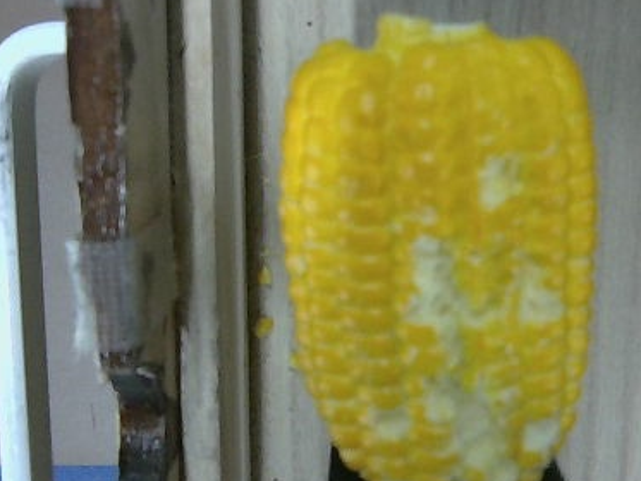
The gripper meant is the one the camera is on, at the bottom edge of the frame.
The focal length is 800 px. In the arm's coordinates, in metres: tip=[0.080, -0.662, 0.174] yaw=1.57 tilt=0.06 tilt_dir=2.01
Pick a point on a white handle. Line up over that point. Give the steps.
White handle: pixel (7, 105)
Going straight down, the gripper lands at: (434, 462)
Offset right in the picture ≈ -0.090 m
Offset up in the picture ≈ 0.073 m
Picture right, in the arm's axes = (cos(yaw), sin(yaw)) = (cos(1.57), sin(1.57)) = (0.001, 1.000)
Picture up, in the arm's axes = (-sin(yaw), cos(yaw)) = (-1.000, 0.001)
Move = offset right × picture right + offset up × picture up = -0.090 × (0.001, 1.000) + 0.073 × (-1.000, 0.001) = (-0.073, -0.090) m
Goal = tip + move = (0.080, -0.662) + (-0.073, -0.090) = (0.007, -0.752) m
Distance to move = √((-0.073)² + (-0.090)²) = 0.116 m
Lined up to begin with (within 0.02 m)? 0.116 ≥ 0.02, so no
